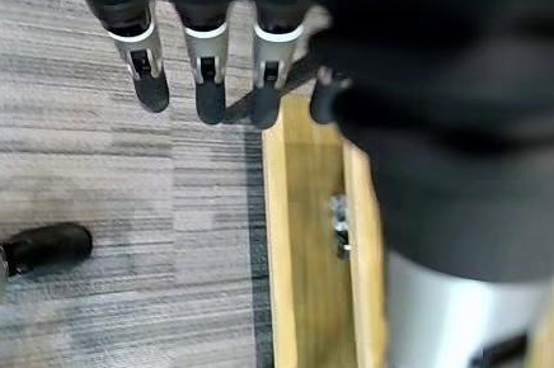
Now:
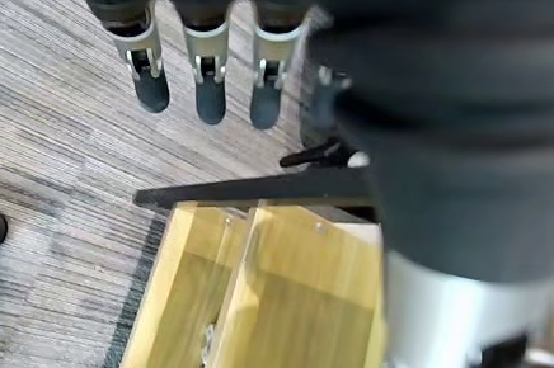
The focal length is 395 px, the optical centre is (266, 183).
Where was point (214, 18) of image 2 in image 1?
on the gripper
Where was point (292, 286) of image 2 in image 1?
hidden
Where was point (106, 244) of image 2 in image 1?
[215, 168]
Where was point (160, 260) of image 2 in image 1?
[266, 162]
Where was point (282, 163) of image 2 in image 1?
hidden
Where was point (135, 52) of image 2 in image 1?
on the gripper
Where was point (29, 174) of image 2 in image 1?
[136, 129]
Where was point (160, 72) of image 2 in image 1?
on the gripper
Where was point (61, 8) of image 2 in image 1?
out of view
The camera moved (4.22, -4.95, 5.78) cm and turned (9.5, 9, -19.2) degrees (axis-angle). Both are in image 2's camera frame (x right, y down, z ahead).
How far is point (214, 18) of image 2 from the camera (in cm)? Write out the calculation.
In image 1: it moves with the camera, so can't triangulate
Estimated depth ≈ 12.3 cm
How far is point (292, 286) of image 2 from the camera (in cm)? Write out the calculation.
In image 1: hidden, so can't triangulate
Estimated depth ≈ 38.4 cm
